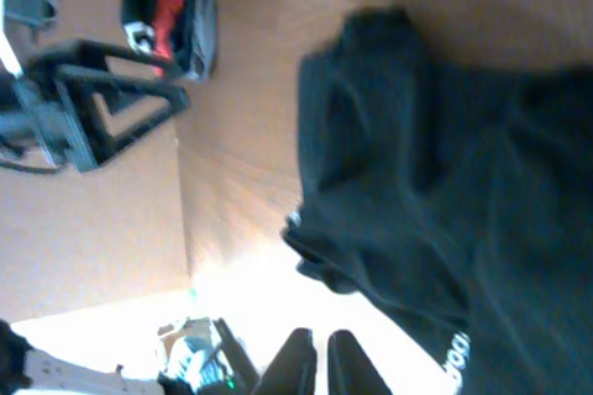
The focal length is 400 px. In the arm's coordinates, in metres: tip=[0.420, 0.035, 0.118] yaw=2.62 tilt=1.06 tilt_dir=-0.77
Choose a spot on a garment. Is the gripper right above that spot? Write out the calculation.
Garment: pixel (509, 210)
Spot straight below the gripper: (550, 274)
Gap right in the picture: about -0.017 m
Gap up in the picture: about 0.019 m
Picture right, in the arm's axes = (cos(yaw), sin(yaw)) = (cos(2.62), sin(2.62)) = (-0.867, 0.498)
Picture up, in the arm's axes = (-sin(yaw), cos(yaw)) = (-0.498, -0.867)
Move = gap right * picture right + gap up * picture up = -0.017 * (-0.867, 0.498) + 0.019 * (-0.498, -0.867) = (0.005, -0.025) m
New position = tip + move = (0.420, 0.035) + (0.005, -0.025) = (0.425, 0.010) m
Length of the move = sqrt(0.005^2 + (-0.025)^2) = 0.025 m
Lined up (within 0.02 m)? 0.025 >= 0.02, so no
